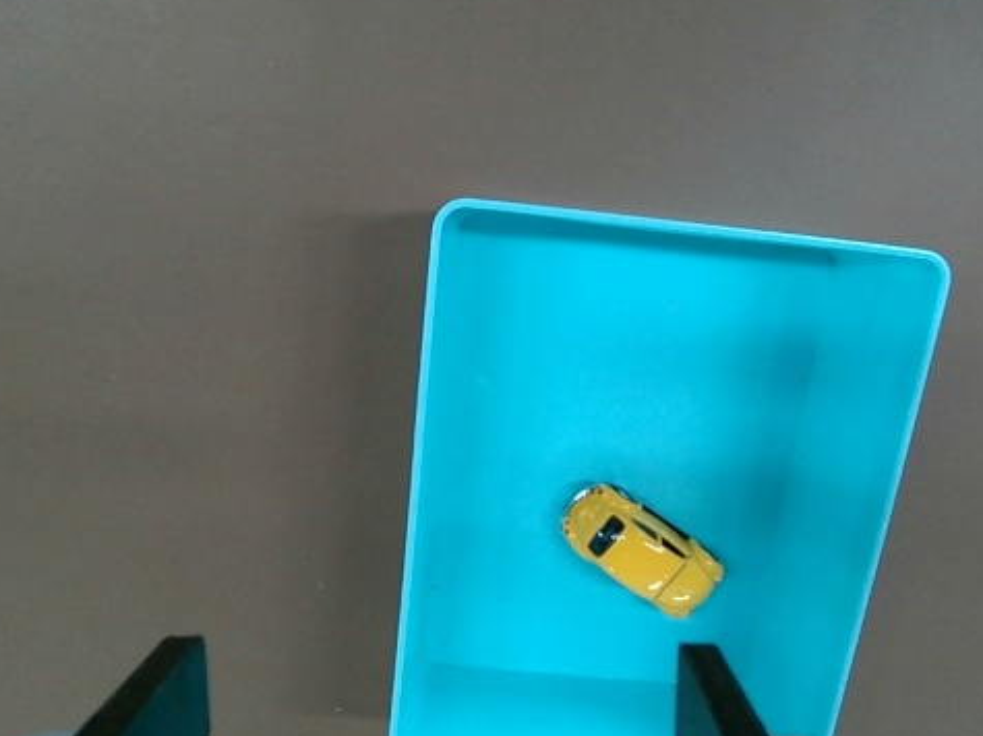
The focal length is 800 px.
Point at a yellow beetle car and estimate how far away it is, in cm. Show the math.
Pixel: (640, 553)
Edges: (572, 505), (707, 597)
Size in pixels = √((707 - 572)² + (597 - 505)²) = 163 px
Actual size ≈ 10.2 cm
Distance from the camera = focal length × actual size / size in pixels = 800 × 10.2 / 163 = 50.1 cm
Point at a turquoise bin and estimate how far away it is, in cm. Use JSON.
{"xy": [663, 344], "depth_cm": 48.2}
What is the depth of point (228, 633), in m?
0.52
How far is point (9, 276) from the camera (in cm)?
46.1
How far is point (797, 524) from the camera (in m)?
0.49
